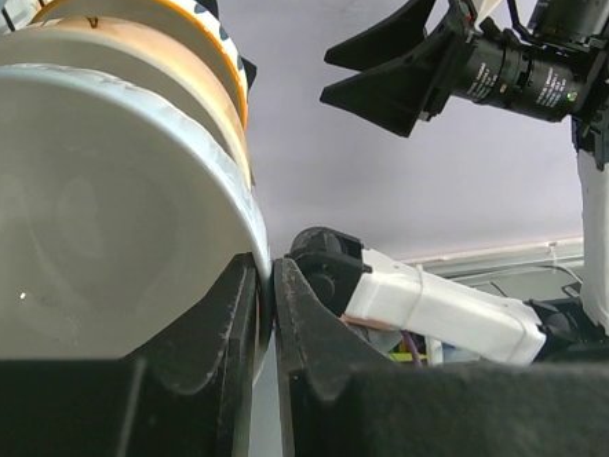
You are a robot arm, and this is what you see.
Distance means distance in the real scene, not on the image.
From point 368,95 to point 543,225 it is 22.1 inches.
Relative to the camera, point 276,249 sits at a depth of 36.2 inches.
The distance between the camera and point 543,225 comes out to 35.0 inches.
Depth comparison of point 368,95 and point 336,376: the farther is point 368,95.
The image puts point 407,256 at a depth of 36.5 inches.
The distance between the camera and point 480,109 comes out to 29.9 inches.
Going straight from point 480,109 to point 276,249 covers 15.3 inches.
